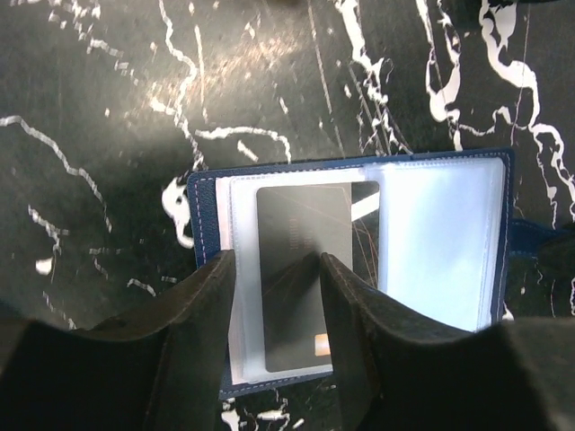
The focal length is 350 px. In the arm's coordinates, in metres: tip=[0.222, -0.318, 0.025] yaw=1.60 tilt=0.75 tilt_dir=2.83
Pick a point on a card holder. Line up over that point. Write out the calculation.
Card holder: at (442, 204)
Where the gripper would land: (272, 257)
Gap right in the picture ≈ 0.085 m
Gap up in the picture ≈ 0.022 m
Picture right, in the arm's axes = (cos(yaw), sin(yaw)) = (cos(1.60), sin(1.60)) = (-0.029, 1.000)
Picture up, in the arm's axes = (-sin(yaw), cos(yaw)) = (-1.000, -0.029)
Move = gap right × picture right + gap up × picture up = 0.085 × (-0.029, 1.000) + 0.022 × (-1.000, -0.029) = (-0.024, 0.084) m
Target = tip + move = (0.222, -0.318) + (-0.024, 0.084) = (0.198, -0.234) m
Distance to move = √((-0.024)² + 0.084²) = 0.087 m
Lined up before the move (within 0.02 m)? 0.087 ≥ 0.02, so no
